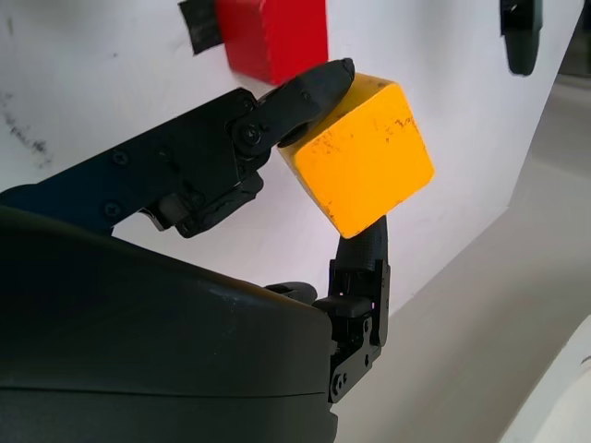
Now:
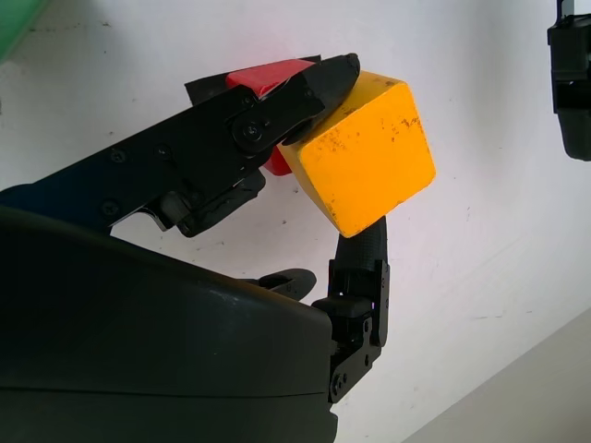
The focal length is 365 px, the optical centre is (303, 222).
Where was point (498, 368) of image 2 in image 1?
[439, 270]
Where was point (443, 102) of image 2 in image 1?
[396, 22]
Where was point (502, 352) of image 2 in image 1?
[442, 255]
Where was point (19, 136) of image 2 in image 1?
[28, 56]
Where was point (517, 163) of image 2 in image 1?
[454, 81]
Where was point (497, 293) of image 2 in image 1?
[438, 201]
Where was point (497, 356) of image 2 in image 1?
[438, 259]
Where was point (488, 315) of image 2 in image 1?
[431, 222]
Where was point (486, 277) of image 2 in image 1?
[430, 187]
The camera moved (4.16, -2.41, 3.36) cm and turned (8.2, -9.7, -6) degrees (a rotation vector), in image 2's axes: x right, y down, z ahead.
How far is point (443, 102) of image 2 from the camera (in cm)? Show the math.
In image 1: (396, 22)
Lens distortion: small
Without the rotation = (396, 22) rotated by (-8.2, 9.7, 6) degrees = (475, 89)
Parallax in x = 475 − 443 = 32 px
Pixels from centre = 475 − 303 = 172 px
Depth = (focal length × move right − pixels from centre × move ahead) / parallax = (365 × 4.16 − 172 × 3.36) / 32 = (1518.4 − 577.92) / 32 = 940.48 / 32 = 29.4 cm
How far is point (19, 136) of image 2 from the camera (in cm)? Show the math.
In image 1: (28, 56)
Lens distortion: small
Without the rotation = (28, 56) rotated by (-8.2, 9.7, 6) degrees = (139, 108)
Parallax in x = 139 − 19 = 120 px
Pixels from centre = 139 − 303 = -164 px
Depth = (focal length × move right − pixels from centre × move ahead) / parallax = (365 × 4.16 − (-164) × 3.36) / 120 = (1518.4 − (-551.04)) / 120 = 2069.44 / 120 = 17.2 cm
